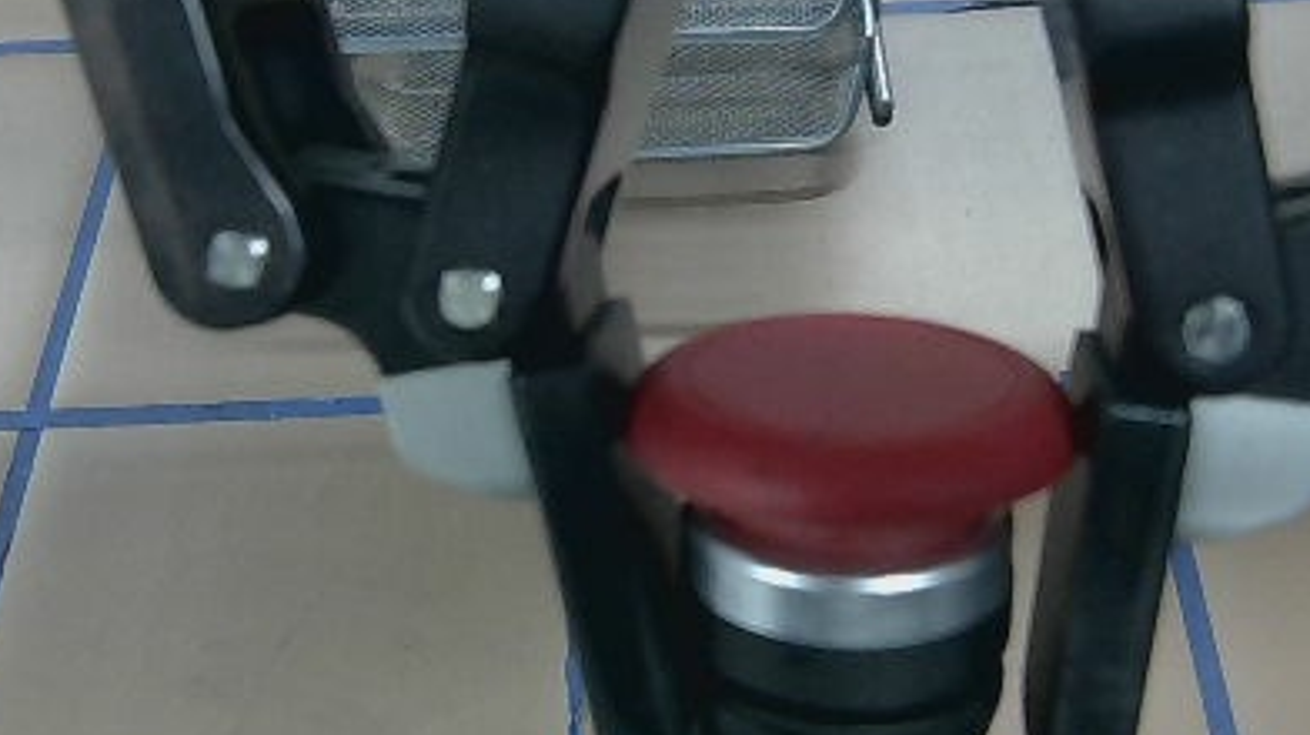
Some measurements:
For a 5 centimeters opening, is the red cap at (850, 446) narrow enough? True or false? true
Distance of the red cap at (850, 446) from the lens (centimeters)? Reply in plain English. Estimated at 12.3 centimeters.
